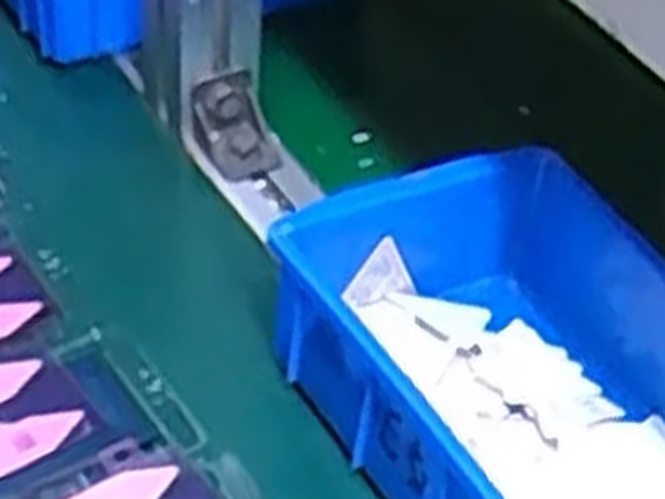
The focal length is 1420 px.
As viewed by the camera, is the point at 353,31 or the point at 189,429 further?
the point at 353,31

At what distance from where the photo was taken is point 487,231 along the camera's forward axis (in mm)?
586

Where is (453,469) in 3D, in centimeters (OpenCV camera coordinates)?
(4.0, 7.2, 46.1)

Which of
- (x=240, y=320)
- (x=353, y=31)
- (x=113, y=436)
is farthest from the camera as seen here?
(x=353, y=31)

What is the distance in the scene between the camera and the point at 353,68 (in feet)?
2.510

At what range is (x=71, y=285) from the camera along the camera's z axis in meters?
0.586

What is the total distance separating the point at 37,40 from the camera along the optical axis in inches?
27.30

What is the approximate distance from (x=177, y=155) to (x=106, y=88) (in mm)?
60

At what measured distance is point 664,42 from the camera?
41.6 centimetres

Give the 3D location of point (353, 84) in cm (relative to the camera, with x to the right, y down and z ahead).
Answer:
(1.1, -8.9, 77.2)

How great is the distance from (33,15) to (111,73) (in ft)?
0.149

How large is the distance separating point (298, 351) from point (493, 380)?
7.5 cm

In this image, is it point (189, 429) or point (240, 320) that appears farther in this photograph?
point (240, 320)

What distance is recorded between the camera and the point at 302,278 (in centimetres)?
52.1

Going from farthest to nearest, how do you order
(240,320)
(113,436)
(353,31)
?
(353,31) > (240,320) > (113,436)

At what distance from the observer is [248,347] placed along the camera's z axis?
1.895 feet

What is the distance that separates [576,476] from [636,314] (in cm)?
9.4

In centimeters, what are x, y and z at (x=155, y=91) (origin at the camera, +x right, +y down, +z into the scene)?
(-8.2, -7.3, 66.8)

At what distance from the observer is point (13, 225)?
60.1 centimetres

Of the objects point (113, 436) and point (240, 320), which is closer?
point (113, 436)

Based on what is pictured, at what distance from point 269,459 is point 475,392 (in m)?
0.081

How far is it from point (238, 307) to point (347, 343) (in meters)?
0.108

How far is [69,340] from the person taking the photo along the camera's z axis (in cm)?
55.6
